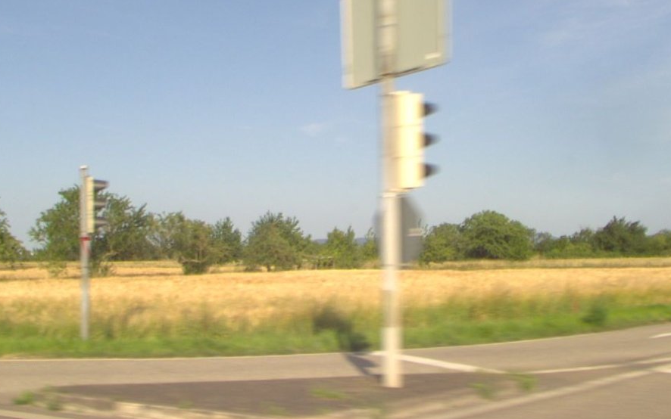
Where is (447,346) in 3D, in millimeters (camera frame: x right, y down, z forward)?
(2466, 2931, 16501)

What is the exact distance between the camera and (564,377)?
36.0 feet

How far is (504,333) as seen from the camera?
17.8m

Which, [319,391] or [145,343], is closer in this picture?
[319,391]

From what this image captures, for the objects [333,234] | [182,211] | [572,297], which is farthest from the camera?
[333,234]

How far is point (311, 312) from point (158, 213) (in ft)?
135

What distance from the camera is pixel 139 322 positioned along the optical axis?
55.9 ft

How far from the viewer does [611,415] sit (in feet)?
26.1

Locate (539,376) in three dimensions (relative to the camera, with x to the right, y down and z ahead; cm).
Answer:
(301, 238, 1104)

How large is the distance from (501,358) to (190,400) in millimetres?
7603

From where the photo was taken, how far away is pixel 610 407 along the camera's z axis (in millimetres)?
8545

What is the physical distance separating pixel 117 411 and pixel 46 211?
161ft

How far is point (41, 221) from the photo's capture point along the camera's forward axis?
54437 mm

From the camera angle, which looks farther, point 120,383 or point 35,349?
point 35,349

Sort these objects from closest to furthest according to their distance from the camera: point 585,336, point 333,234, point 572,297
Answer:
point 585,336 → point 572,297 → point 333,234

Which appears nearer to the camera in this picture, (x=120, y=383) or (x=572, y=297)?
(x=120, y=383)

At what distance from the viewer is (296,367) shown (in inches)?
488

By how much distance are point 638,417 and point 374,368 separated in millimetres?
5138

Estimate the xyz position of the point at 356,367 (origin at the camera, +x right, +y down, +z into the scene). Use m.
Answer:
(0.34, 2.55, 12.29)

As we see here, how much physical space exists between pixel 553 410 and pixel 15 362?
9.61 metres

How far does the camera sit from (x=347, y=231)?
241ft

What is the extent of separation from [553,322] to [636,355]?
496 centimetres

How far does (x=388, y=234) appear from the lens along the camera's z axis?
9136 mm
